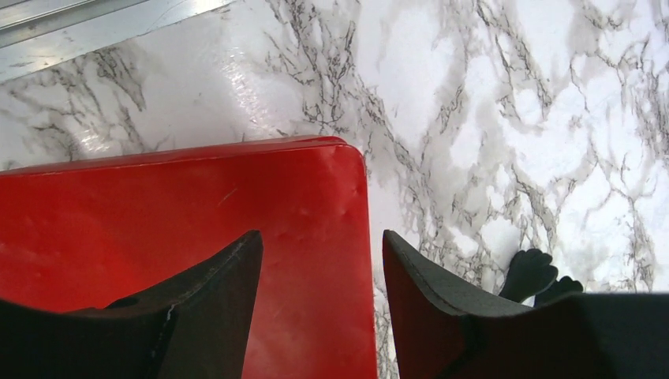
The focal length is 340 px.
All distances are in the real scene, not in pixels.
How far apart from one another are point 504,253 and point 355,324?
0.635 ft

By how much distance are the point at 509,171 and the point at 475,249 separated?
78 millimetres

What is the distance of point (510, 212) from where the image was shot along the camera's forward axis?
321 mm

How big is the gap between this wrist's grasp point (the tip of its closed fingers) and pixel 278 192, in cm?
4.3

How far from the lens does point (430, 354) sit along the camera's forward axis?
2.94 inches

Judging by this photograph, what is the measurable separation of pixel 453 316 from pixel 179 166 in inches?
5.81

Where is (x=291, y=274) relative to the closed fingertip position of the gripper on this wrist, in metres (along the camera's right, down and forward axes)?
(-0.019, 0.027, 0.043)

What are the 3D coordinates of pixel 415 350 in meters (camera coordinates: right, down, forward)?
(0.020, 0.041, 0.089)

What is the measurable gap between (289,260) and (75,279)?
0.104 metres

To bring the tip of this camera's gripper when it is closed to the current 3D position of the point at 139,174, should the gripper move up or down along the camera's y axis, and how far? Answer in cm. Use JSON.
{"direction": "up", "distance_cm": 2.8}

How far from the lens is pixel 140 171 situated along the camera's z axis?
162mm

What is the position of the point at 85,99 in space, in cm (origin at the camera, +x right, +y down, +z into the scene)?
(-15.5, -5.8, 20.8)

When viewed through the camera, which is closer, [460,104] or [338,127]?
[338,127]

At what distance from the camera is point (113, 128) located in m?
0.215

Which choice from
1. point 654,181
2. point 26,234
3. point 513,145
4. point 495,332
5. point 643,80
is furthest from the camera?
point 654,181

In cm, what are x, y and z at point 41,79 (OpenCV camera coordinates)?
(-17.5, -6.7, 19.9)

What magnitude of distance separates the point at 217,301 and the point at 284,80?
7.26 inches

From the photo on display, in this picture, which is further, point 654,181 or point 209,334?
point 654,181

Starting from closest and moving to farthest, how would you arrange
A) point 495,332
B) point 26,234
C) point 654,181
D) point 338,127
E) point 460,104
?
point 495,332, point 26,234, point 338,127, point 460,104, point 654,181

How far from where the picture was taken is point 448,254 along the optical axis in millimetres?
308

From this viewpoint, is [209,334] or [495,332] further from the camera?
[209,334]

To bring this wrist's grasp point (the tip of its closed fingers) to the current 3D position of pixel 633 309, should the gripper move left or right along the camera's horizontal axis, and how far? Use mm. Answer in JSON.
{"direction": "right", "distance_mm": 36}

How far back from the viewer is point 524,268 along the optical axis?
0.313 meters

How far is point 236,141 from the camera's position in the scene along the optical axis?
0.238 m

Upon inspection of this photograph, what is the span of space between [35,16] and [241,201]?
181mm

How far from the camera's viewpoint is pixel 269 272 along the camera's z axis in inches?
7.47

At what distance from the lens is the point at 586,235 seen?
0.357 m
